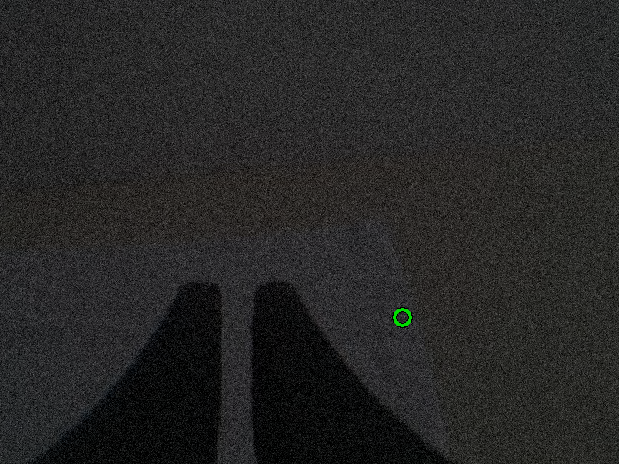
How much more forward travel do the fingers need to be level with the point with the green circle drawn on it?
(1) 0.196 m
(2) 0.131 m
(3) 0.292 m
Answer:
(3) 0.292 m
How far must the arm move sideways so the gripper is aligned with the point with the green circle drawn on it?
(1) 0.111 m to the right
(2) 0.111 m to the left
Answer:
(1) 0.111 m to the right
